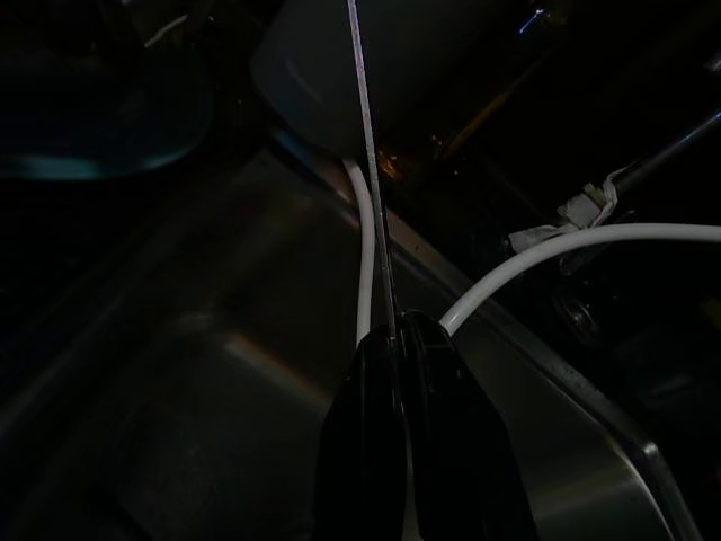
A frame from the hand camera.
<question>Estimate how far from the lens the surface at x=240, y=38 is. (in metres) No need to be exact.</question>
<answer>0.39 metres.</answer>
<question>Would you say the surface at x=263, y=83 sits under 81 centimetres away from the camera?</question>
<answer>Yes.</answer>
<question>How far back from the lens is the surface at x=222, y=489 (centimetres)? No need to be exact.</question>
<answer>37 centimetres.</answer>
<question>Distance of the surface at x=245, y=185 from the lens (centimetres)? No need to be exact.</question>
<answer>34 centimetres.</answer>
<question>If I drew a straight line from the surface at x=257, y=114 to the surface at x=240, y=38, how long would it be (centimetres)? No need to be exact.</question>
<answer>9 centimetres.</answer>
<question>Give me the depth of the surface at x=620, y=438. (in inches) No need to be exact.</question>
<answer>19 inches.</answer>
